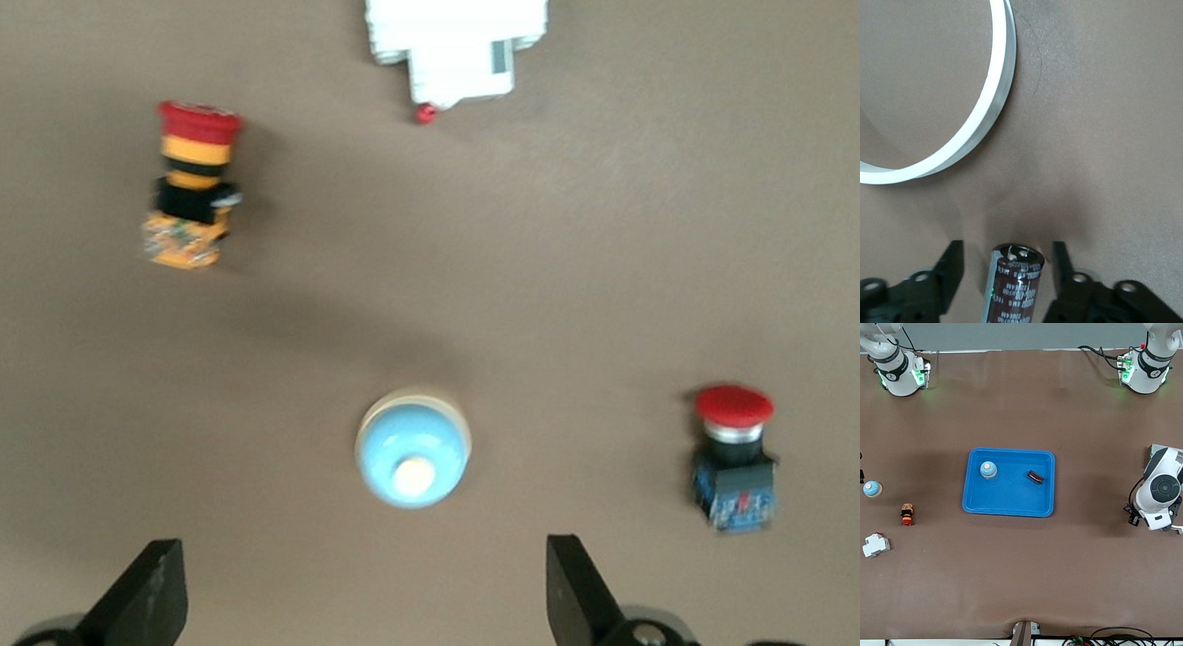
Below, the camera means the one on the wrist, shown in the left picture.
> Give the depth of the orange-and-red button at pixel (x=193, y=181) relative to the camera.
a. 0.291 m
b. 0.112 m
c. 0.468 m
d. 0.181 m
a
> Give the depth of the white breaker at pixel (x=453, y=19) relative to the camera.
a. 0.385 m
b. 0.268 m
b
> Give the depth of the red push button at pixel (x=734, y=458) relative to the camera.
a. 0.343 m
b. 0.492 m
a
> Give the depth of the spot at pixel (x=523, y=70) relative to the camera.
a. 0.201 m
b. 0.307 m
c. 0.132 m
b
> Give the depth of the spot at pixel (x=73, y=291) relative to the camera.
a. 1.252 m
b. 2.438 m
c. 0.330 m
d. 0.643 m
c
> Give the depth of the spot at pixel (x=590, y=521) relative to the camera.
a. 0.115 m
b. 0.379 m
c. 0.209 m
b
